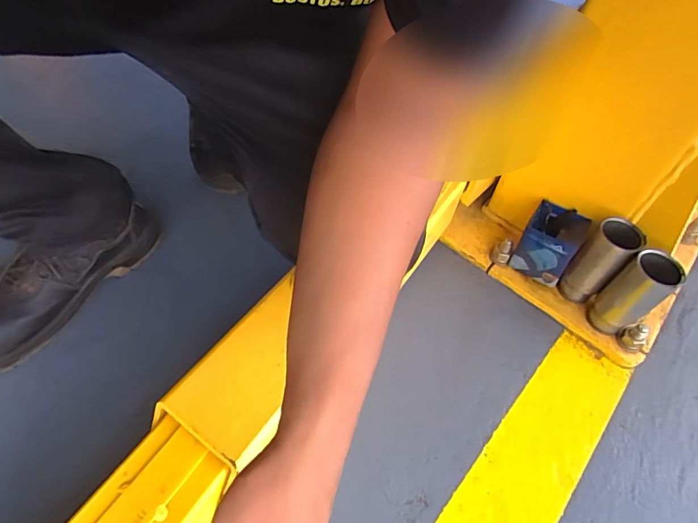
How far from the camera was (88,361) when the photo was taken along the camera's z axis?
0.602m

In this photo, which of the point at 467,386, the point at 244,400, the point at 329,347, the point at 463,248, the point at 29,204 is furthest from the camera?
the point at 463,248

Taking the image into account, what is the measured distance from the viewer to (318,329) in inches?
10.77

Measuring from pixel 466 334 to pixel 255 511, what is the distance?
17.71 inches

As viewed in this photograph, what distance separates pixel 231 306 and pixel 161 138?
1.065 ft

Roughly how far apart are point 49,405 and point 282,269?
0.345 metres

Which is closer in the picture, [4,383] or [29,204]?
[29,204]

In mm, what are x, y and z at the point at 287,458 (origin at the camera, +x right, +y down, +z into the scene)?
(-34, 109, 246)

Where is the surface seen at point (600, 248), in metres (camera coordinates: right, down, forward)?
(0.330, -0.017, 0.584)

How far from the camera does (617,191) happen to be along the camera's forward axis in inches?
23.84

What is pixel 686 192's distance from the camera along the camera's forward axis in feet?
1.799

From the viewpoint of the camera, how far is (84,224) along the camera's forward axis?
1.703ft

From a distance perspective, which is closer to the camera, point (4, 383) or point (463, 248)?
point (4, 383)

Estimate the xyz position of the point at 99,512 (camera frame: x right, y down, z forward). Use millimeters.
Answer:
(-204, 205, 363)

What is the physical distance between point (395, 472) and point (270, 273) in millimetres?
333

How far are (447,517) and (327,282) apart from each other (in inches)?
13.82

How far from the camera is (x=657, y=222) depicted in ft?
1.857

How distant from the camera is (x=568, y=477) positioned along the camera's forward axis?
0.517 meters

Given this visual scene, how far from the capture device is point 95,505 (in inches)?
14.40

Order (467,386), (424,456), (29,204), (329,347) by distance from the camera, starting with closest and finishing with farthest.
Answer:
(329,347) → (29,204) → (424,456) → (467,386)

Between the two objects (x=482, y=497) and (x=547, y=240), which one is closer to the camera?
(x=482, y=497)

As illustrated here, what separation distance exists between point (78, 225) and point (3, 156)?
0.324 feet

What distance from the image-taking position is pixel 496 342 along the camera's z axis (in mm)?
621
